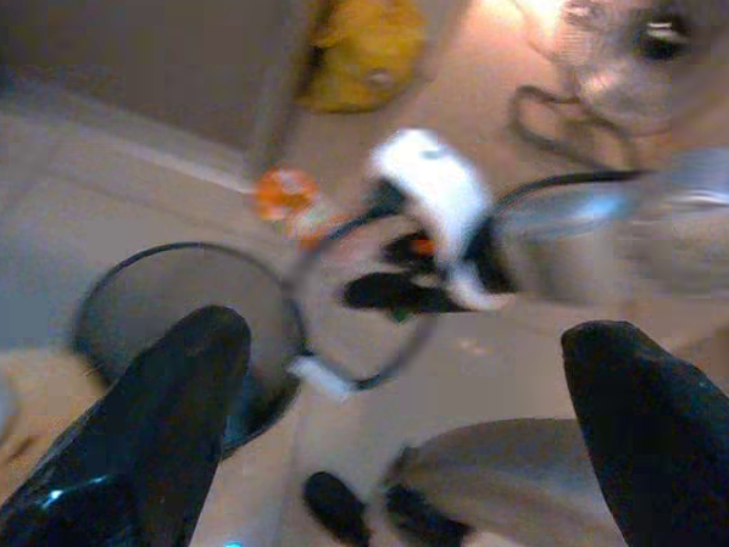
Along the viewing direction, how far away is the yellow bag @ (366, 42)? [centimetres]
95.7cm
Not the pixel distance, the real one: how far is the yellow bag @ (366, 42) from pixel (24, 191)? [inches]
26.7in
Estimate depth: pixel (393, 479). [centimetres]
44.6cm
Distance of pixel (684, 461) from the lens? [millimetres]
65mm
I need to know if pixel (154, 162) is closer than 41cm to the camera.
no
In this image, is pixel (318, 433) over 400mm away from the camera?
yes
